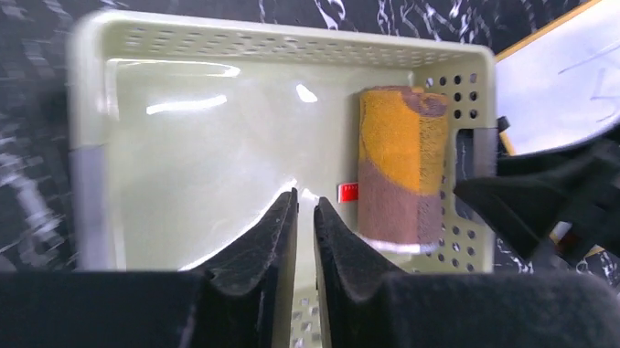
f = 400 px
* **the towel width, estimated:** 6.9 centimeters
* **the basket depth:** 29.6 centimeters
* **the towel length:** 13.2 centimeters
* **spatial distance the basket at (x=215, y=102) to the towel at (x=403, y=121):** 14.6 centimeters
